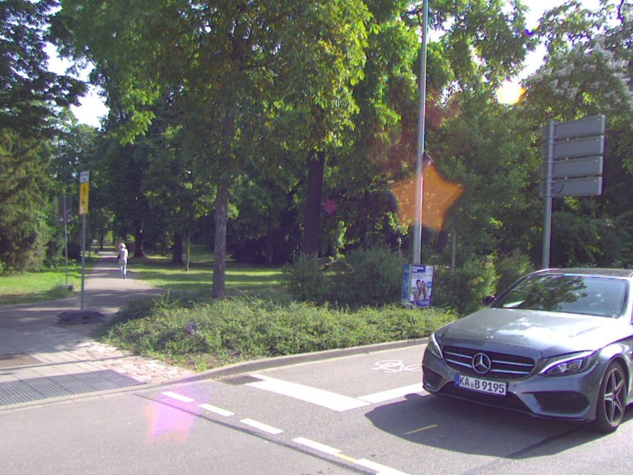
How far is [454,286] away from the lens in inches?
547

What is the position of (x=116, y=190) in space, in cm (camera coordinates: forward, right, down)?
(4136, -1475, -333)

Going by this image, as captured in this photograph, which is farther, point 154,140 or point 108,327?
point 154,140

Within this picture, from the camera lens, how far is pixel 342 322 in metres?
9.92

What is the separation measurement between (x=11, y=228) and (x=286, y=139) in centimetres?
1599

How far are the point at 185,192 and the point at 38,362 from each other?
83.8 ft

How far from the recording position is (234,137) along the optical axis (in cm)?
1096

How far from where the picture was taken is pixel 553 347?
17.8ft

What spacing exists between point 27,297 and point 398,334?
34.9ft

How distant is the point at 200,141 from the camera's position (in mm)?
11603

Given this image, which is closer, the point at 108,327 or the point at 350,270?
the point at 108,327

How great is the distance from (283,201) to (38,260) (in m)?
28.0

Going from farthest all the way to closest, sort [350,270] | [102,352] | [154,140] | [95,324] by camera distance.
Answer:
[154,140]
[350,270]
[95,324]
[102,352]

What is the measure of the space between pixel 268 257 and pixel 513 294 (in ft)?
146

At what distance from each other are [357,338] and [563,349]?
4662 mm

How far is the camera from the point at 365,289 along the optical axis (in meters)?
13.4

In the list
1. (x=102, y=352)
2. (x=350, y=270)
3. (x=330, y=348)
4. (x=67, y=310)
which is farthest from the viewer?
(x=350, y=270)

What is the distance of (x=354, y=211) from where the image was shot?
33.4 metres

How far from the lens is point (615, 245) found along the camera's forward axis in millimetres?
22650

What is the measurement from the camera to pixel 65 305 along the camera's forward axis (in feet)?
43.5

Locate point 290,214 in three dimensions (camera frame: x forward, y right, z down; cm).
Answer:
(4814, -227, -187)

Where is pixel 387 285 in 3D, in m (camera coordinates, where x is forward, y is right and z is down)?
(13.09, 1.56, 1.04)

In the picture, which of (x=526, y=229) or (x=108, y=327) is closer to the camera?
(x=108, y=327)
